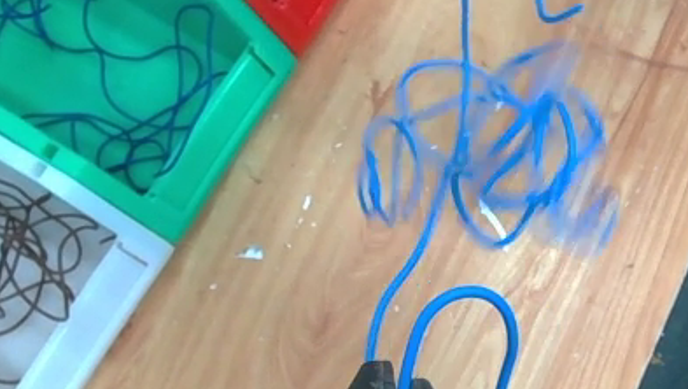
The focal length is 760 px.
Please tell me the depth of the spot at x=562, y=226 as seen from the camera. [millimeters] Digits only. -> 424
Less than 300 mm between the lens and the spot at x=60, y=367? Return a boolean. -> false
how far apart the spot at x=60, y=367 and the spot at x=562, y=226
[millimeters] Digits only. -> 277
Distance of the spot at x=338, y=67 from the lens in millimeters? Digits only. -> 458
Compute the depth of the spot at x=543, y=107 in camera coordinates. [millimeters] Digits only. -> 444
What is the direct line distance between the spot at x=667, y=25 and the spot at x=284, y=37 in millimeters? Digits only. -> 229
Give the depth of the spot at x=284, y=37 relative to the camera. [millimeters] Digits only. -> 418
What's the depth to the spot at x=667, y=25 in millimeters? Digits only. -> 454
